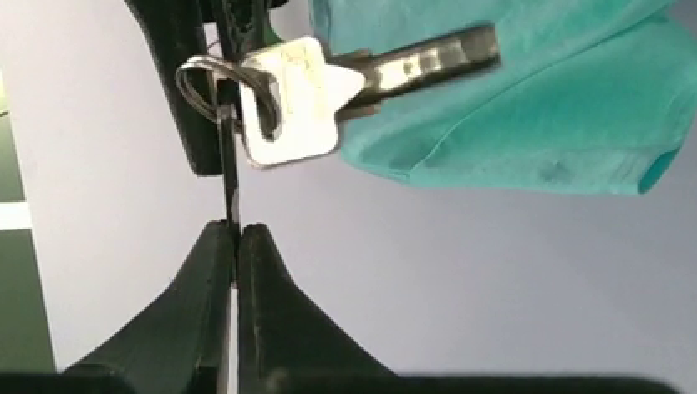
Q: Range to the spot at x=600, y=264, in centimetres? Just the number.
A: 66.5
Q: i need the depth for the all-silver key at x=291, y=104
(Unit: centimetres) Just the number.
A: 12.4
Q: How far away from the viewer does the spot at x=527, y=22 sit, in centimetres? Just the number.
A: 48.8
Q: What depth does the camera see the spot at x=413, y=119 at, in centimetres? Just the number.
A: 47.5
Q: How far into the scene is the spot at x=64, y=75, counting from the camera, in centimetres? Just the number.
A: 81.2
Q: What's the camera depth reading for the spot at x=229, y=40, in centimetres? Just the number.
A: 12.6
